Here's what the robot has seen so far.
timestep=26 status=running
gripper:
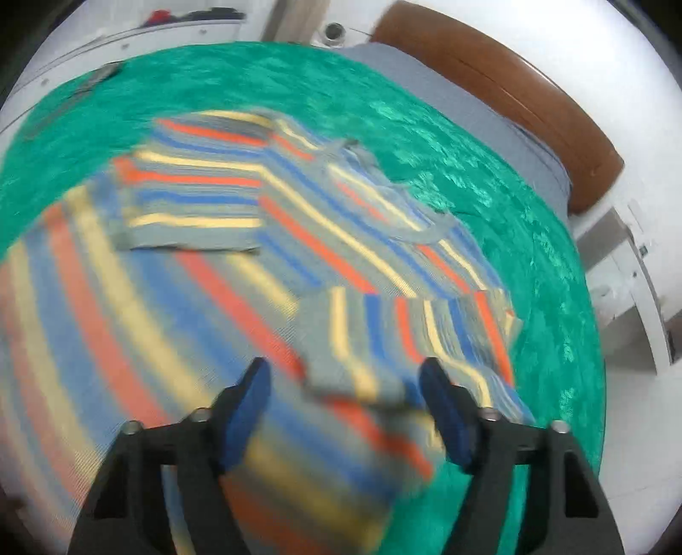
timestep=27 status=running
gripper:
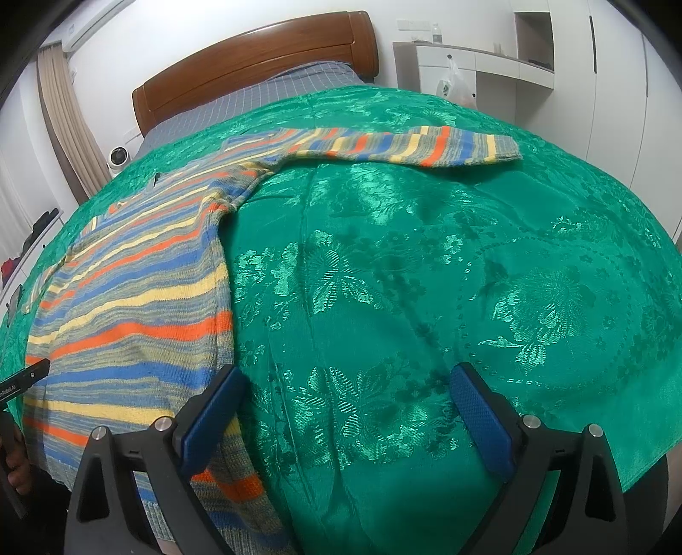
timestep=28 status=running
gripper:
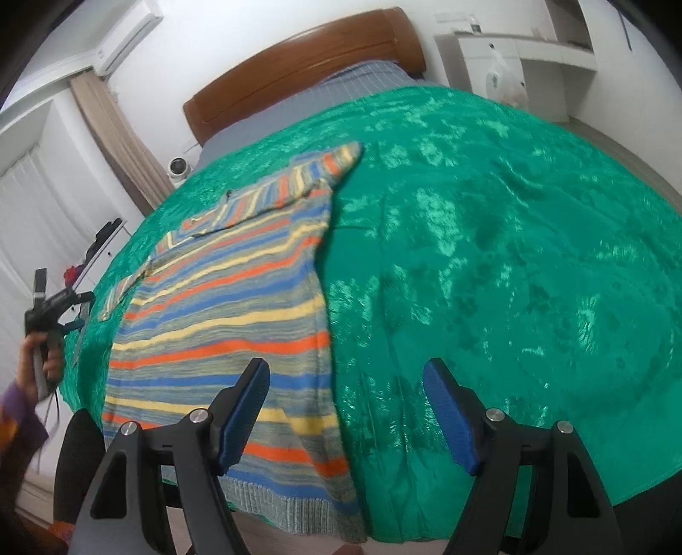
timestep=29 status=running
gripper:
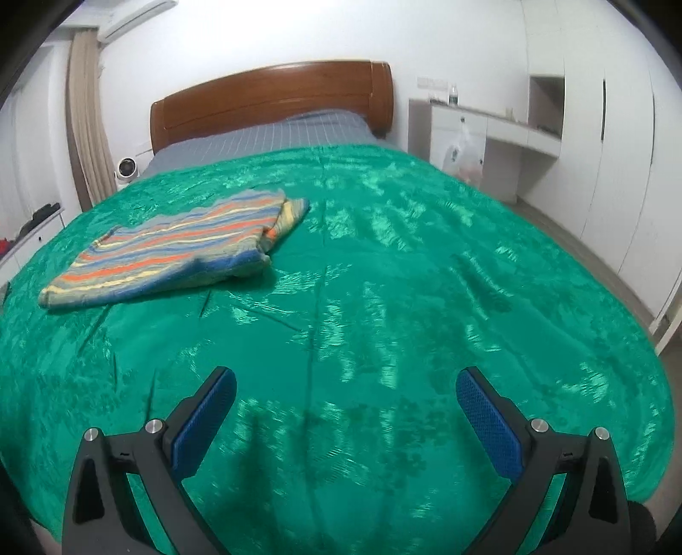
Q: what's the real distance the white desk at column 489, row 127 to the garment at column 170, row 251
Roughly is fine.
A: Approx. 182 centimeters.
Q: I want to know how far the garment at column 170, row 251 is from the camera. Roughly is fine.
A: Approx. 25 centimeters.
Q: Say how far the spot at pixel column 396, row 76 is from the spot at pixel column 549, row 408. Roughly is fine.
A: Approx. 210 centimeters.
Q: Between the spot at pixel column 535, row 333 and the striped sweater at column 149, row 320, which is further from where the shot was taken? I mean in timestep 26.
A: The spot at pixel column 535, row 333.
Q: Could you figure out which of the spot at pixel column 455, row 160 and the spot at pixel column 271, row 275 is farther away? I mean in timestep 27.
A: The spot at pixel column 455, row 160.
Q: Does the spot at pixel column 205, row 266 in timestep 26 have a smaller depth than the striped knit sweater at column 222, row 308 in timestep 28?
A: Yes.
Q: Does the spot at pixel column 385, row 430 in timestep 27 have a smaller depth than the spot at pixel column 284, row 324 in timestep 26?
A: Yes.
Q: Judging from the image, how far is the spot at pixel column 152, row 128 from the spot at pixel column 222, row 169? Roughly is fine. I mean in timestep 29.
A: Approx. 146 centimeters.
